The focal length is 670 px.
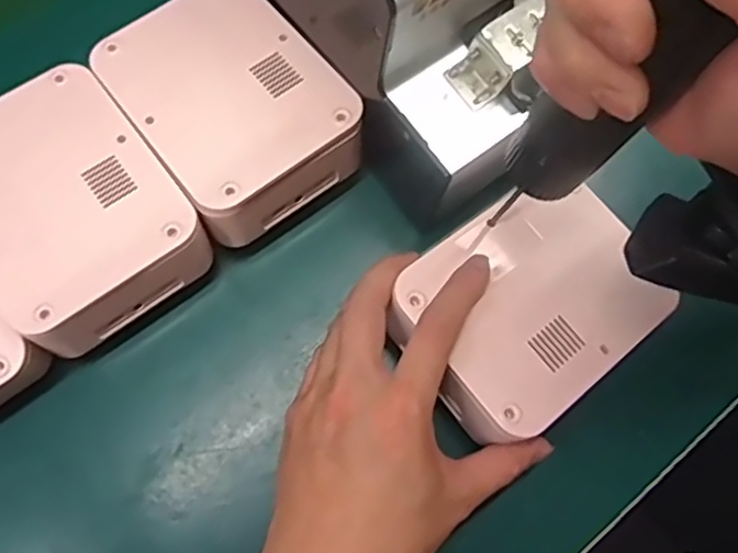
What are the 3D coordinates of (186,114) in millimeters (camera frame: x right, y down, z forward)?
(-92, -82, 341)

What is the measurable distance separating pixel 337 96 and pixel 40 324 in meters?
0.178

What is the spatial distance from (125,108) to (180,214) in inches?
2.67

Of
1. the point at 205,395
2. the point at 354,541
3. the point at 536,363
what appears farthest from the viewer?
the point at 205,395

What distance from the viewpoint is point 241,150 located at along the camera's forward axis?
0.331 meters

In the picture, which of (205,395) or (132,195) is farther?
(205,395)

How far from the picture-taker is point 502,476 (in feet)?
1.037

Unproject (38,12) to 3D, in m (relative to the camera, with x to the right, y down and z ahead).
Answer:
(-0.213, -0.170, 0.434)

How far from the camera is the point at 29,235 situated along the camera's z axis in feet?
1.050

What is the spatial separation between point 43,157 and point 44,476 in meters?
0.161

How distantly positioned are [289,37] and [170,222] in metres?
0.119

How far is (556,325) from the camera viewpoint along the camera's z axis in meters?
0.327

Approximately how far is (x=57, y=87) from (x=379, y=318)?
206 millimetres

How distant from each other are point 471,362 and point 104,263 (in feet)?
0.580

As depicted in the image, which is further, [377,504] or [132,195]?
[132,195]

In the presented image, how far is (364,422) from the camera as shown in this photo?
282 millimetres

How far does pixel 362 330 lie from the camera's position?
0.311 m

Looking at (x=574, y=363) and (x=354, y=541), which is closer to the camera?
(x=354, y=541)

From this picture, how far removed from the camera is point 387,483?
0.907 ft

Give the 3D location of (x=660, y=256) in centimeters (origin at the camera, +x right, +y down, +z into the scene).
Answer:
(11.2, -0.8, 25.8)

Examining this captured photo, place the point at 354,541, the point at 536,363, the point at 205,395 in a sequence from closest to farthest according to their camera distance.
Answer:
1. the point at 354,541
2. the point at 536,363
3. the point at 205,395

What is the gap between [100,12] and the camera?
0.434 meters

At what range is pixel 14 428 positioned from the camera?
34.4 cm
